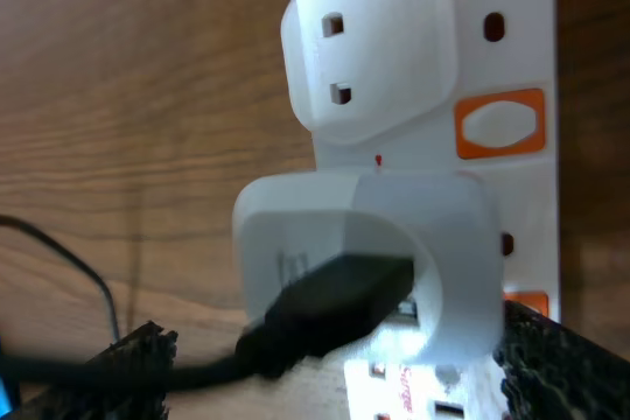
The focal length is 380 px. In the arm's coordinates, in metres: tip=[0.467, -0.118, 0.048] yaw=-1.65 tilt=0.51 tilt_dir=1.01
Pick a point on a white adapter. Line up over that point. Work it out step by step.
White adapter: pixel (312, 216)
Going straight down, the gripper lands at: (383, 272)
Error right in the picture ≈ 0.000 m
Error up in the picture ≈ 0.034 m
Picture right, in the arm's axes = (cos(yaw), sin(yaw)) = (cos(-1.65), sin(-1.65)) = (-0.079, -0.997)
Picture up, in the arm's axes = (-sin(yaw), cos(yaw)) = (0.997, -0.079)
Move = error right × picture right + error up × picture up = 0.000 × (-0.079, -0.997) + 0.034 × (0.997, -0.079) = (0.034, -0.003) m
Target = tip + move = (0.467, -0.118) + (0.034, -0.003) = (0.501, -0.121) m
Distance to move = √(0.034² + (-0.003)²) = 0.034 m
Lined up before the move (within 0.02 m)? 0.034 ≥ 0.02, so no
